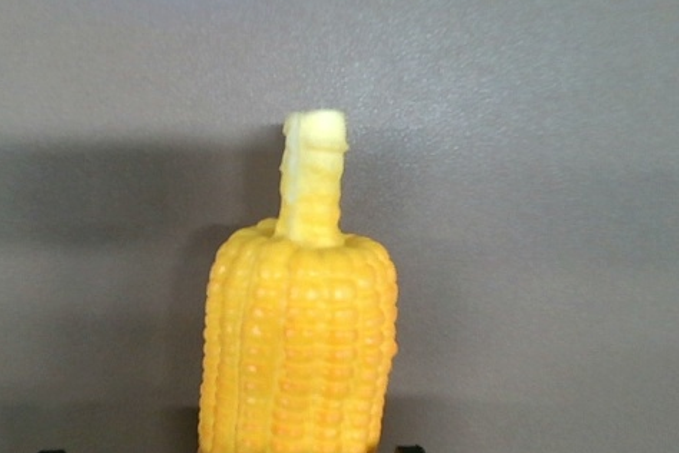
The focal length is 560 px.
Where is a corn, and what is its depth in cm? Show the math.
Location: (300, 351)
Edge pixels: (205, 348), (391, 360)
Size in pixels = √((391 - 205)² + (360 - 348)²) = 186 px
Actual size ≈ 4.4 cm
Distance from the camera = focal length · actual size / size in pixels = 560 · 4.4 / 186 = 13.2 cm
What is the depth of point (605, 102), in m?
0.150
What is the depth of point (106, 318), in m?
0.164
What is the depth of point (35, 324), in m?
0.165
